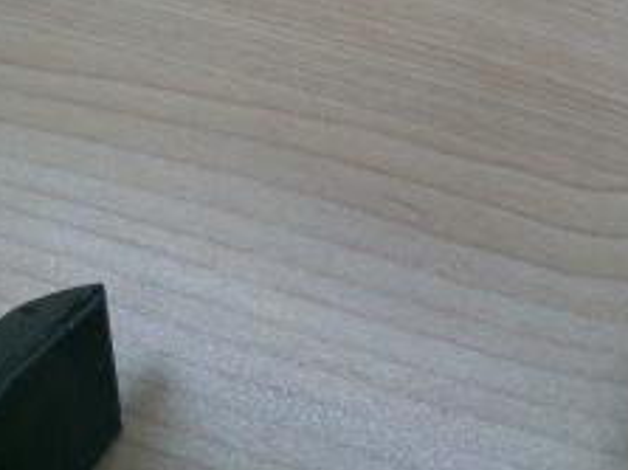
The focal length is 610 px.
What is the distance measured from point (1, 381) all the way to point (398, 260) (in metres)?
0.07

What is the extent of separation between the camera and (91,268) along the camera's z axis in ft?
0.36

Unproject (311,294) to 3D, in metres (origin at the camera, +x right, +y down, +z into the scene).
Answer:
(0.000, 0.010, 0.106)

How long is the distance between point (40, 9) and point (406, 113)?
0.09 m

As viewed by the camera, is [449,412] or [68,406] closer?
[68,406]

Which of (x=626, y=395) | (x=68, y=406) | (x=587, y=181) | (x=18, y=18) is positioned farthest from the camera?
(x=18, y=18)

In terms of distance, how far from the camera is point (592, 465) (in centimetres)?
8.9

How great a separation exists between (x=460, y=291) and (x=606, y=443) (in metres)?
0.03

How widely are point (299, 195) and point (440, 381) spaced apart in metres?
0.04

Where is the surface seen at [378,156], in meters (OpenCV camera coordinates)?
(0.013, -0.015, 0.119)

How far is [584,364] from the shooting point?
0.10m

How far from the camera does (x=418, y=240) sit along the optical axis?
4.32 inches

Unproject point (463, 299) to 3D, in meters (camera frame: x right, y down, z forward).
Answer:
(0.026, 0.011, 0.103)

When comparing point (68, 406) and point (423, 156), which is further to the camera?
point (423, 156)

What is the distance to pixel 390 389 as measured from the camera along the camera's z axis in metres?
0.10

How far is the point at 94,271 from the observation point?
0.11 meters

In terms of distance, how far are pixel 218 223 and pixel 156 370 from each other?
29mm

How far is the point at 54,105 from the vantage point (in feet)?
0.43

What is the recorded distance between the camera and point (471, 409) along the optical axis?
0.09 m

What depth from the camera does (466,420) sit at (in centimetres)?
9.3

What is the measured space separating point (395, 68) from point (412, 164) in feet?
0.08

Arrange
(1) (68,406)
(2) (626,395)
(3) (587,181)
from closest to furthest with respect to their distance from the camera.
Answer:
1. (1) (68,406)
2. (2) (626,395)
3. (3) (587,181)
